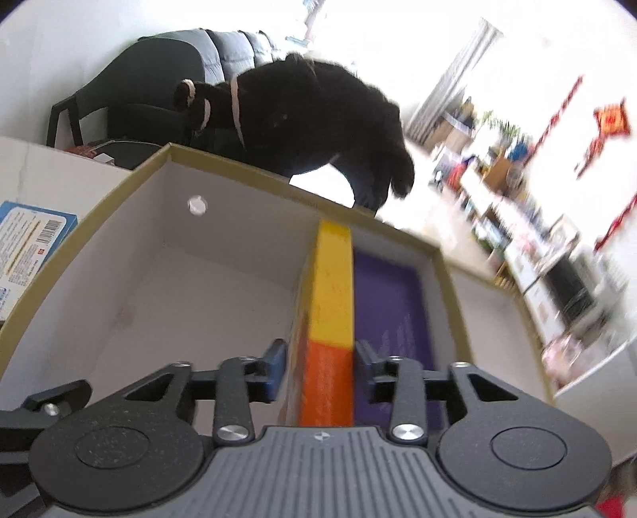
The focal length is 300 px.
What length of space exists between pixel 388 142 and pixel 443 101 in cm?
376.7

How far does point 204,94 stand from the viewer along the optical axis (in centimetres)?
62.0

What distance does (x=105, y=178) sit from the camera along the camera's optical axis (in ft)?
0.894

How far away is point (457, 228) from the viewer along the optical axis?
8.420 ft

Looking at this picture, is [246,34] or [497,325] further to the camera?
[246,34]

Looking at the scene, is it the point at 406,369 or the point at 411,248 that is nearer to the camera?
the point at 406,369

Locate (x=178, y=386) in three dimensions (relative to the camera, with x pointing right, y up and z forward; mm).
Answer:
(-41, -31, 74)

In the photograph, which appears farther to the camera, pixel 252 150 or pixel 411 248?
pixel 252 150

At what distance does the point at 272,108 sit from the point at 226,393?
783 millimetres

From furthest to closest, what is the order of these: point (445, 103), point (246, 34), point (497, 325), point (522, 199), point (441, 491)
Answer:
point (445, 103) → point (522, 199) → point (246, 34) → point (497, 325) → point (441, 491)

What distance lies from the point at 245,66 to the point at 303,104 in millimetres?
1284

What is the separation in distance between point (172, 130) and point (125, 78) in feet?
0.917

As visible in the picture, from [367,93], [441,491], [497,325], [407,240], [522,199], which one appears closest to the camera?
[441,491]

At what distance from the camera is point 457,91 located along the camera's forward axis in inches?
131.89

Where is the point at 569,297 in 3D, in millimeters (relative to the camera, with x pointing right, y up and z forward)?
(1582, -130, 1418)

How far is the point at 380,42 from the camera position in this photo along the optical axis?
305.3 cm

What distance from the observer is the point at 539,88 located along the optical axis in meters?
2.181

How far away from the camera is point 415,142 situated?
4.056 m

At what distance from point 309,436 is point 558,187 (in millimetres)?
2947

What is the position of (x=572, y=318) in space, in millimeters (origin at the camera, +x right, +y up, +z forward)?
(1559, -256, 1359)

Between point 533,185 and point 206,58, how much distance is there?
9.399 feet

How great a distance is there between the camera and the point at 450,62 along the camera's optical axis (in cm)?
307.3

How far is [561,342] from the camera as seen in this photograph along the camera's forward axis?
1316 millimetres
